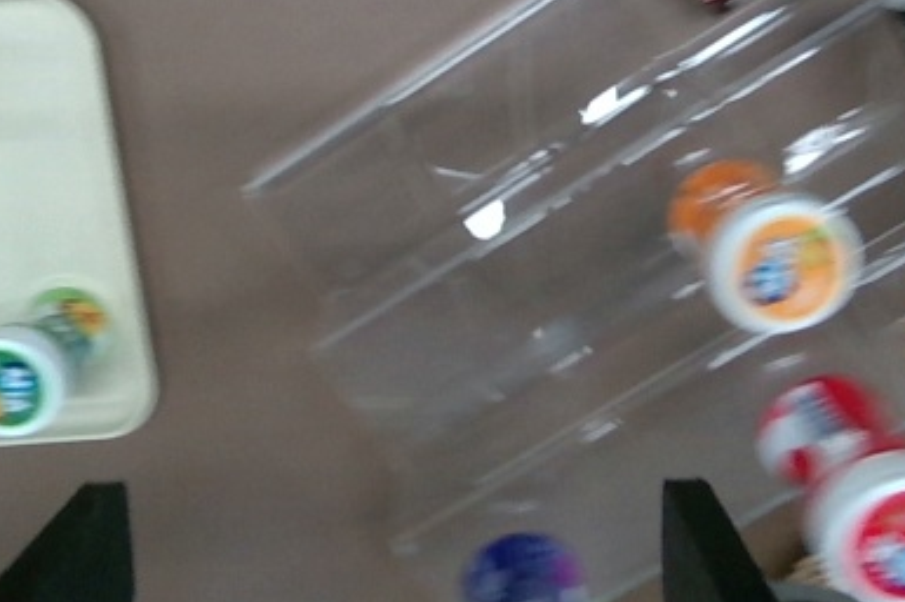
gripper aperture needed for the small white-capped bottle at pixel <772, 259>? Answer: approx. 5.5 centimeters
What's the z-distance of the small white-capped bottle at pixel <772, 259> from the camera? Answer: approx. 35.4 centimeters
